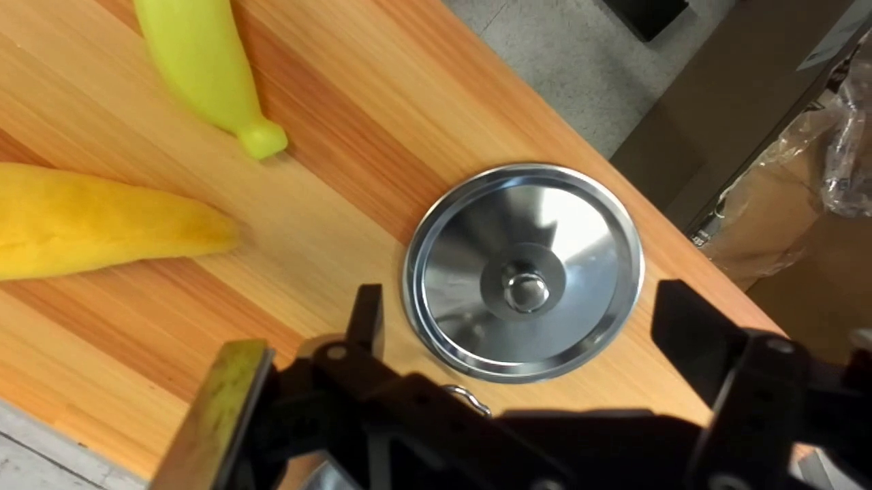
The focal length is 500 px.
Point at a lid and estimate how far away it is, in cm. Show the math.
Location: (522, 278)
Endpoints: (414, 327), (630, 219)
Span in pixels = sqrt((630 - 414)**2 + (327 - 219)**2) = 241 px
Physical span ~ 10.1 cm
Depth = focal length * physical span / span in pixels = 500 * 10.1 / 241 = 21.0 cm
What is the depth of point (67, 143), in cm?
18.9
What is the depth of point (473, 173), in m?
0.198
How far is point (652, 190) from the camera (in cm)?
60.7
